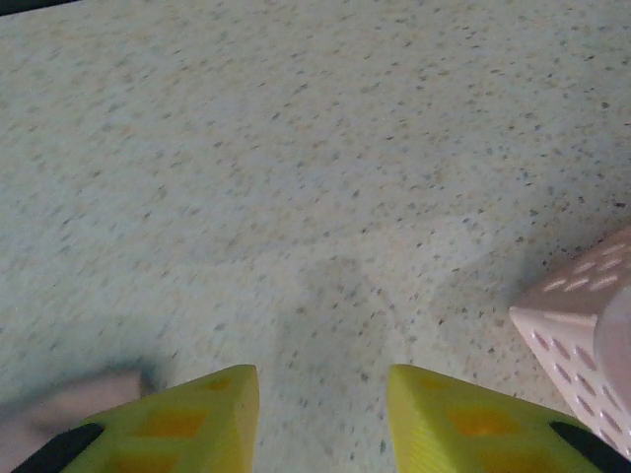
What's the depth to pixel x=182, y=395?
Close to 7.4 cm.
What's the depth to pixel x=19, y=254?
Close to 19.0 cm.
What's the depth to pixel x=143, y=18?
Close to 20.1 cm.
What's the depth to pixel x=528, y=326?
Close to 15.7 cm.
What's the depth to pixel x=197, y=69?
Close to 19.7 cm.
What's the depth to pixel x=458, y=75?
Close to 19.1 cm.
